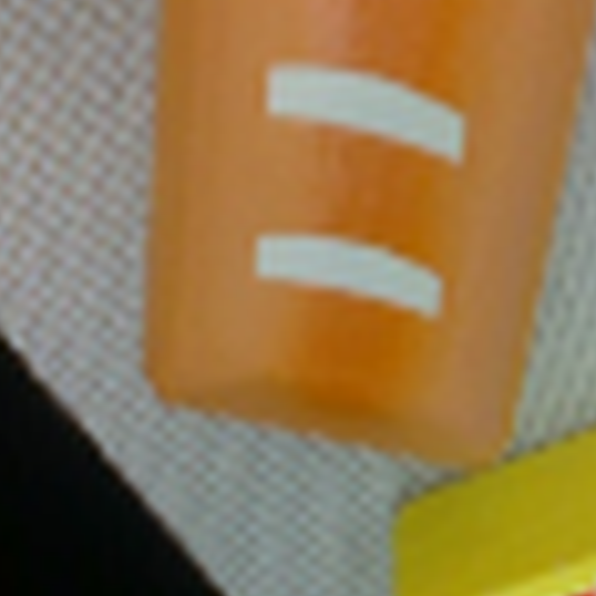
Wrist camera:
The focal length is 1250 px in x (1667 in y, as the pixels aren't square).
Find the distance between pixel x=560, y=508 and the camera. Give it in m.
0.176m
Give me the range from the camera to the orange block at x=364, y=66. Give it in m.
0.138m
Is it pixel x=344, y=323 or pixel x=87, y=333 that's farther from the camera?
pixel x=87, y=333
Depth estimate for pixel x=159, y=210, please. Give it in m.
0.156m
Estimate the distance between the camera and pixel x=549, y=200. Give it in m.
0.148m
Give me the depth of pixel x=220, y=344. Give it in m.
0.154m
please estimate depth for pixel x=66, y=15
Give it in m.
0.168m
